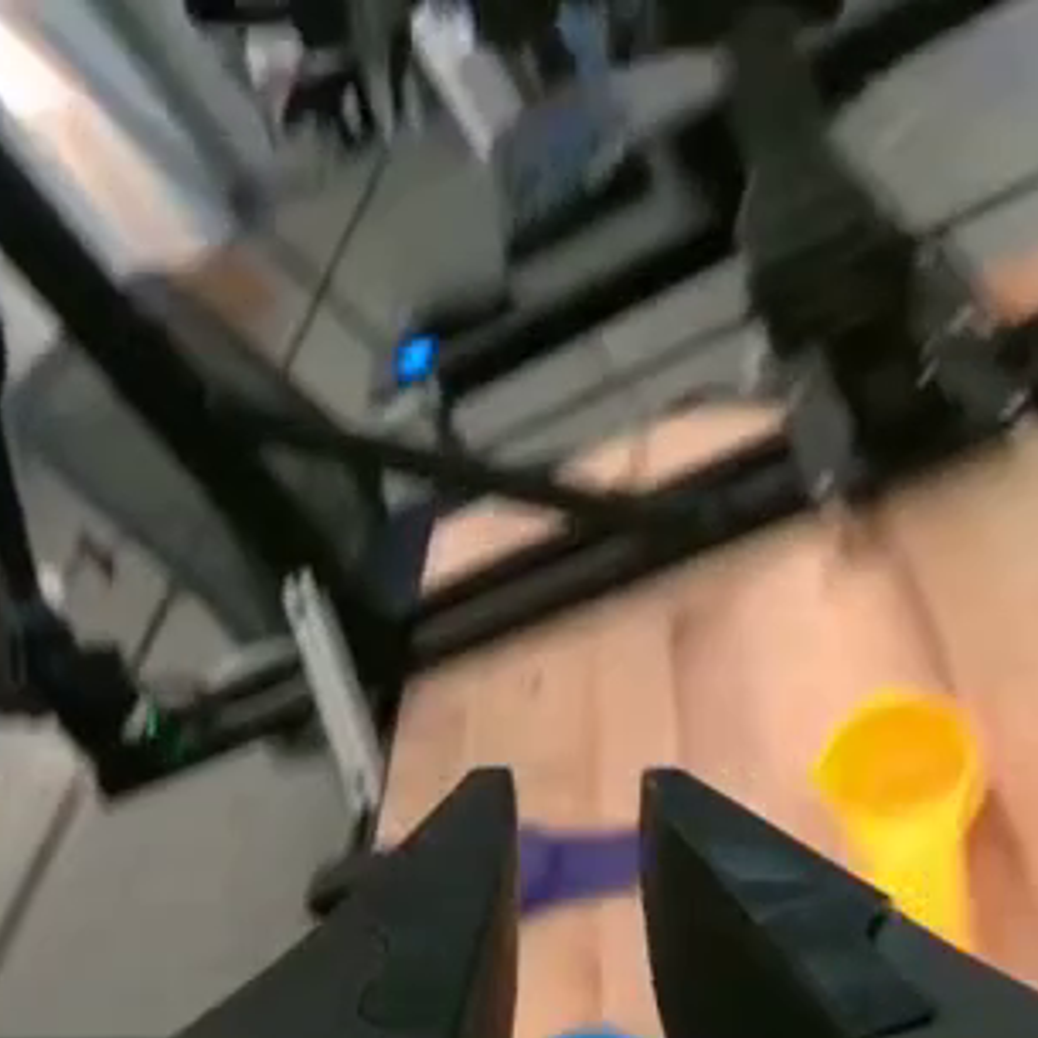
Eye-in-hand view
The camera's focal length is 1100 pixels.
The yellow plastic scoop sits 45.9 cm from the camera.
